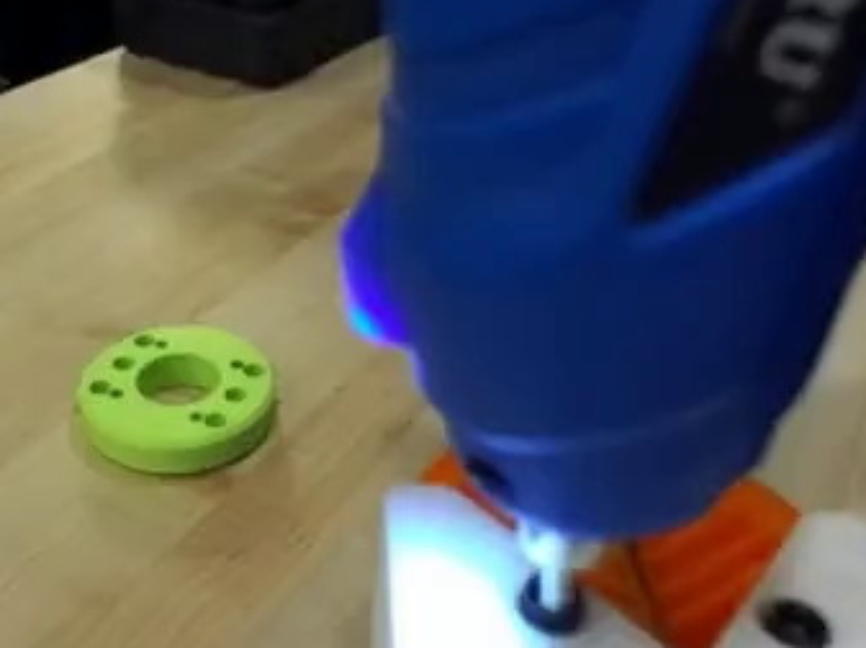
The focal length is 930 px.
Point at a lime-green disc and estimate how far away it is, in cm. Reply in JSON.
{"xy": [176, 389], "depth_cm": 45.1}
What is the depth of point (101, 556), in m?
0.372
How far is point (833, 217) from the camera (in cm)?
10.0
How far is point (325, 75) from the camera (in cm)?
79.9
